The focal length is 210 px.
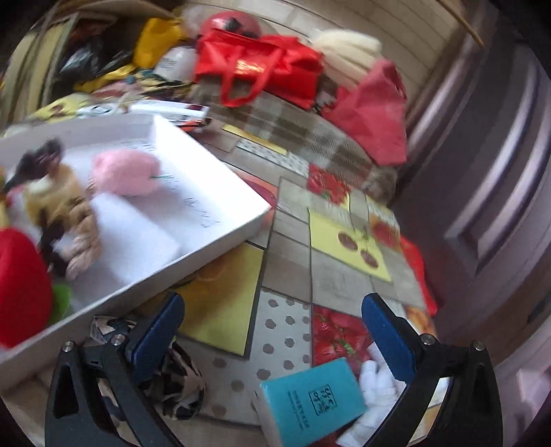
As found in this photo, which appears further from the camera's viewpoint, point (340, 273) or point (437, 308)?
point (437, 308)

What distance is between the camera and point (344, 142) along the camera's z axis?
56.2 cm

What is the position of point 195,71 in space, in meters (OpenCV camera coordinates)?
(-0.239, -0.495, 0.476)

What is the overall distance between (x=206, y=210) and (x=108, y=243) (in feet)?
0.379

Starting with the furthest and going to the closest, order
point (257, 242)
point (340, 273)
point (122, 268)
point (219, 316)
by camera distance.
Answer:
point (340, 273)
point (257, 242)
point (219, 316)
point (122, 268)

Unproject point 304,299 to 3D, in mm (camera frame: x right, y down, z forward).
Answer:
(29, 64, 194)

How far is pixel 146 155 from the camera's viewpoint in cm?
15.5

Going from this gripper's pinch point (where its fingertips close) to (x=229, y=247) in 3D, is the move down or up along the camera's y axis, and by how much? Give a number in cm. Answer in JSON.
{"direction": "up", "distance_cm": 2.3}

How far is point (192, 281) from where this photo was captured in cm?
15.2

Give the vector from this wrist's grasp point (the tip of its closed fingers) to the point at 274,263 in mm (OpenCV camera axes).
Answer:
(-1, -6, 83)

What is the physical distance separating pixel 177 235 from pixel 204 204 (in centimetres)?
6.2

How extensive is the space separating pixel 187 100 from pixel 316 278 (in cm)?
65.7

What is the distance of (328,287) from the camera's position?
0.725 ft

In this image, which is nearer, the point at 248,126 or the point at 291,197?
the point at 291,197

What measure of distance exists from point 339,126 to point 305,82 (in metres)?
0.171

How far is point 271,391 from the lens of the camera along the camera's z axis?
92 millimetres

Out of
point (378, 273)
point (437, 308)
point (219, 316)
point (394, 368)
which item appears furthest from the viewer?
point (437, 308)

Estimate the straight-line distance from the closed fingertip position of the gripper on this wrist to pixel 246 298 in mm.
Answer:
47

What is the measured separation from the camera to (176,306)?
94 millimetres

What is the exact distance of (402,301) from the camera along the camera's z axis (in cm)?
26.7

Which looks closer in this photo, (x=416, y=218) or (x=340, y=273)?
(x=340, y=273)

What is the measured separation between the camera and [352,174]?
0.595 m

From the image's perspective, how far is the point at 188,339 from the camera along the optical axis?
0.117 m

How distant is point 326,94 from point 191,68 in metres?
0.503

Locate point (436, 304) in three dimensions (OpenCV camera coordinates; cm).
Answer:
(50.7, 22.4, 49.1)

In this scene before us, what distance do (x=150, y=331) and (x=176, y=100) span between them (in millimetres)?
769

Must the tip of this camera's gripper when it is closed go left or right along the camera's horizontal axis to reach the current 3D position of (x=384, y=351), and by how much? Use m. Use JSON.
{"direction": "right", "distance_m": 0.048}
